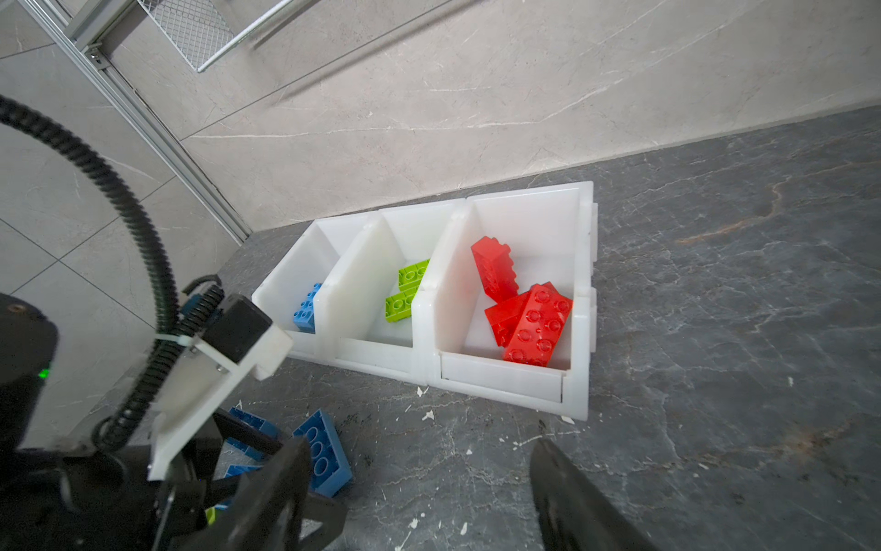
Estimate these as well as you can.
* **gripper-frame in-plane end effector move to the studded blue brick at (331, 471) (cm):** left 7, then down 16
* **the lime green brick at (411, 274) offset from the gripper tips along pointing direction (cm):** 28
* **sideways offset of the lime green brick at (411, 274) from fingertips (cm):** left 1
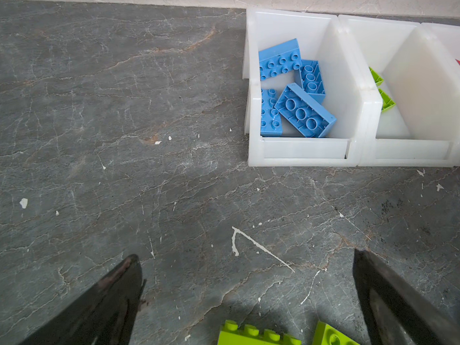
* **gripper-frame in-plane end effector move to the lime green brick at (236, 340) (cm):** left 1, then down 10
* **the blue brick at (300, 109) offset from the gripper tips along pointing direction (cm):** 18
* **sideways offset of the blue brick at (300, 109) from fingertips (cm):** right 6
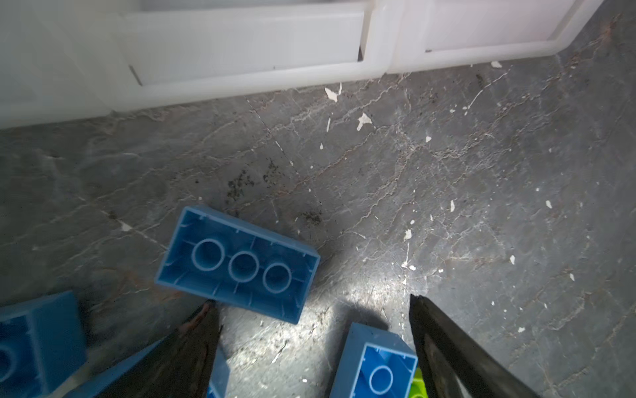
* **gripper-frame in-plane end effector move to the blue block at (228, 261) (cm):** left 4, then up 1
